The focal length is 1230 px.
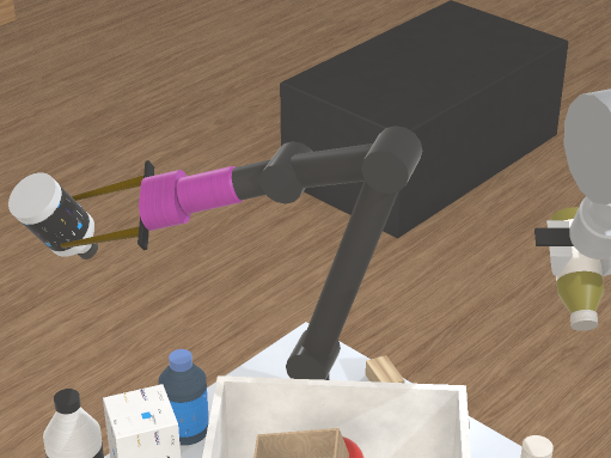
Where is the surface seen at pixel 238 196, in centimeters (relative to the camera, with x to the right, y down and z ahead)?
(-8.5, -4.1, 156.1)

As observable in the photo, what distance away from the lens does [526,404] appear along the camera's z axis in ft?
9.400

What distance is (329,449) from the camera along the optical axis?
4.685 feet

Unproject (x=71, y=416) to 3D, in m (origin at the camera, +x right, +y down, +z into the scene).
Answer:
(-0.273, 0.218, 1.434)

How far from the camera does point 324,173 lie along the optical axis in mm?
1478

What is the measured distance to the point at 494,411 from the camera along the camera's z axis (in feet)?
9.335

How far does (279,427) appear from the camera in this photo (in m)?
1.517

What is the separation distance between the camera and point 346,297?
60.40 inches

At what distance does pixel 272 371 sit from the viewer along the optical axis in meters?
1.755

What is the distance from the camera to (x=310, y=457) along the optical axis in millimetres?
1443

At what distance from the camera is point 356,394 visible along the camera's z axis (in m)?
1.478

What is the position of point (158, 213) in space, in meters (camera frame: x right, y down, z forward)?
(-0.189, -0.020, 1.577)
